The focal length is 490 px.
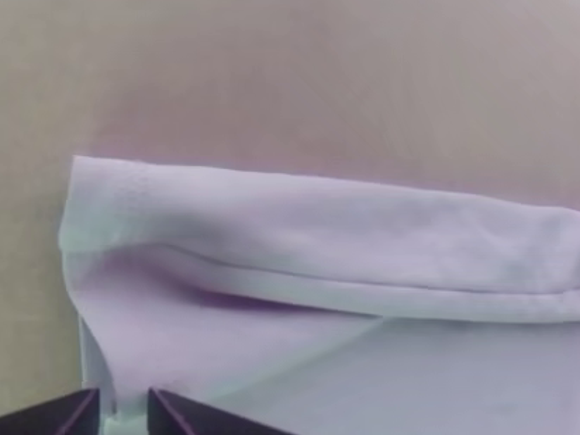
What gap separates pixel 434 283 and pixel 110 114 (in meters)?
0.117

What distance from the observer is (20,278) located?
0.118 m

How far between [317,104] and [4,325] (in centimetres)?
11.8

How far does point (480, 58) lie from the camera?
19.2cm

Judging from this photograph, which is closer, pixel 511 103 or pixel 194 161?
pixel 194 161

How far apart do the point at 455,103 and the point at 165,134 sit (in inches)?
4.54

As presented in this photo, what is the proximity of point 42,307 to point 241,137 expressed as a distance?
0.253 ft

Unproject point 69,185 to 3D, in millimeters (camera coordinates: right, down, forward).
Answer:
(-60, -10, 124)

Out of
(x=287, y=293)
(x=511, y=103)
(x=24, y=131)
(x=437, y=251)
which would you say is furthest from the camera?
(x=511, y=103)

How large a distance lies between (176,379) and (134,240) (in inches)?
1.57

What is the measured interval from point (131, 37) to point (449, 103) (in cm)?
12.0

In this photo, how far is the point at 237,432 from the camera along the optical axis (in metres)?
0.072

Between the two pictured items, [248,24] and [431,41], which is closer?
[248,24]

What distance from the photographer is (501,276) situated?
6.91 inches

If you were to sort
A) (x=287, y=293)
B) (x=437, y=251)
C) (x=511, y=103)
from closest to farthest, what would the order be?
(x=287, y=293), (x=437, y=251), (x=511, y=103)

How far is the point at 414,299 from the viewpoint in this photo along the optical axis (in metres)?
0.157

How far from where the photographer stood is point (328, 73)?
0.159 metres

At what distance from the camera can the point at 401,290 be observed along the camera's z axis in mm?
155

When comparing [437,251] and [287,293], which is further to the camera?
[437,251]

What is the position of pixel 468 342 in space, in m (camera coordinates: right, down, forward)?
(0.075, 0.046, 0.184)

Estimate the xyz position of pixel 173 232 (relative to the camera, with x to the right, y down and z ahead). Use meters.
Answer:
(-0.031, 0.004, 0.126)

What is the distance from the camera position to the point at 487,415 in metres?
0.192

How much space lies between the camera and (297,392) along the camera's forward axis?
0.478 feet
